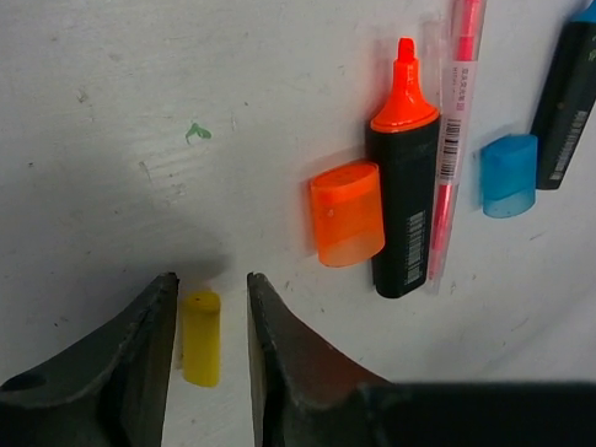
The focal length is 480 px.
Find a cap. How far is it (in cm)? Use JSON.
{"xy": [343, 194], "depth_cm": 15.8}
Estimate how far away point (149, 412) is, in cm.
9.2
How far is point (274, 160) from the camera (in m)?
0.16
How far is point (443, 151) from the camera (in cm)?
18.8
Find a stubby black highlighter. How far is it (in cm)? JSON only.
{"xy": [592, 34], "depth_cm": 19.6}
